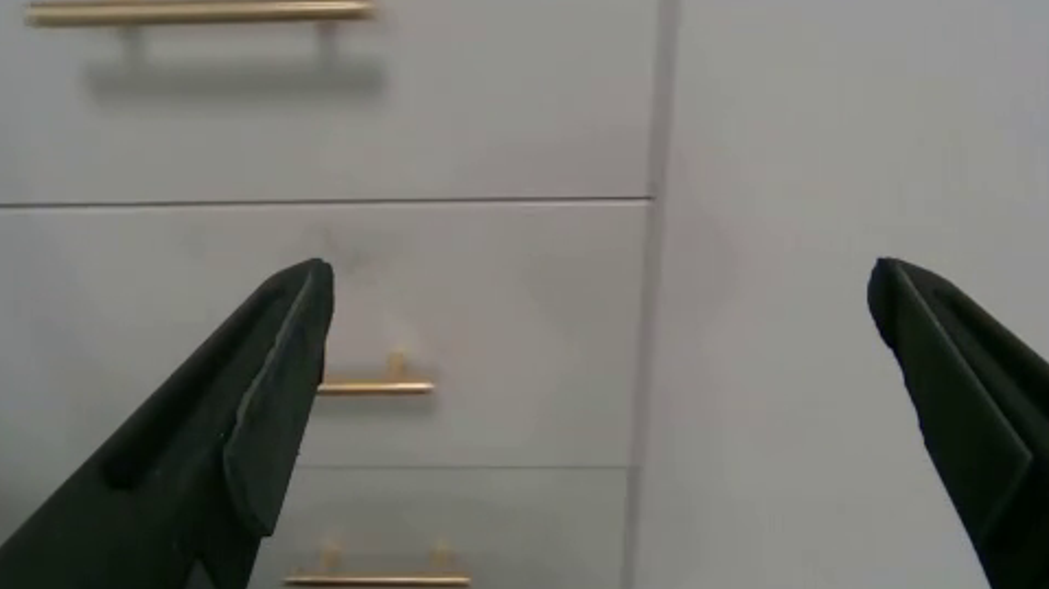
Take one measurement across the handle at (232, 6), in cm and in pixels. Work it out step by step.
Physical size ~ 15.0 cm
Opposite edges: (24, 11), (373, 3)
Apparent size = sqrt((373 - 24)**2 + (11 - 3)**2) = 349 px
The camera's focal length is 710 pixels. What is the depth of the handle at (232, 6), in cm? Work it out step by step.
Distance from the camera = focal length * physical size / apparent size = 710 * 15.0 / 349 = 30.5 cm
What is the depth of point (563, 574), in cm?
61.9
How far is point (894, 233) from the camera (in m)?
0.392
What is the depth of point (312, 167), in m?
0.372
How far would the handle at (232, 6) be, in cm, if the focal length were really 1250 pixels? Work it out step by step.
Distance from the camera = focal length * physical size / apparent size = 1250 * 15.0 / 349 = 53.7 cm
